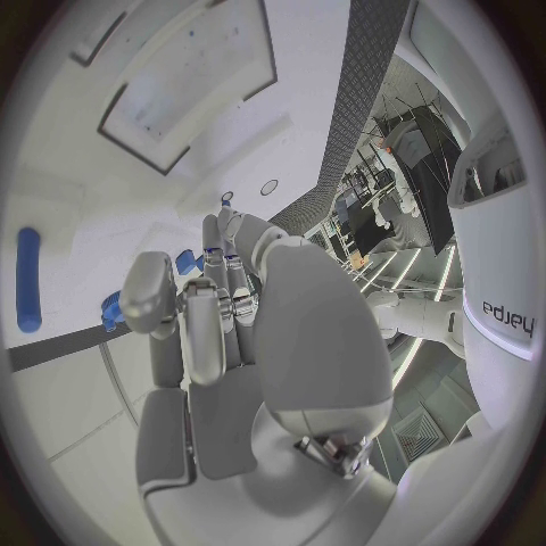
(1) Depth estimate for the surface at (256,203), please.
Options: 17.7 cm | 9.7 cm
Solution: 17.7 cm
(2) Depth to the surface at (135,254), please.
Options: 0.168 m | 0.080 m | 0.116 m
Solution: 0.116 m
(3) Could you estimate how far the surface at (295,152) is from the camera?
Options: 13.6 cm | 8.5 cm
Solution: 13.6 cm
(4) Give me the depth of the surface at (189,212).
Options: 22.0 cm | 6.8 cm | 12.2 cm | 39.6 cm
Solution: 12.2 cm
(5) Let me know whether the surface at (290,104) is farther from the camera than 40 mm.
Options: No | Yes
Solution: Yes
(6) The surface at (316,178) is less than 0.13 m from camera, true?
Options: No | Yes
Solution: No
